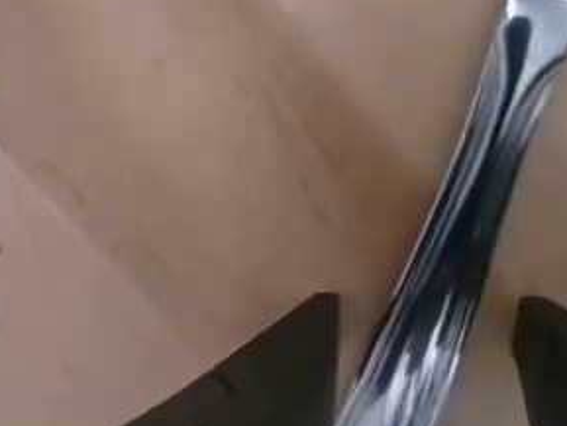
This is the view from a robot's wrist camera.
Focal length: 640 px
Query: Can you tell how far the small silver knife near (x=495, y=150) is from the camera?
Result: 98 millimeters
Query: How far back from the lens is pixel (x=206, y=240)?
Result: 113 millimeters
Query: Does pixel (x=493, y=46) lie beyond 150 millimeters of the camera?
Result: no
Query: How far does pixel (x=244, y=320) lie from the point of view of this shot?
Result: 115 millimeters
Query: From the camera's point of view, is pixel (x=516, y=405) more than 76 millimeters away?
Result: yes
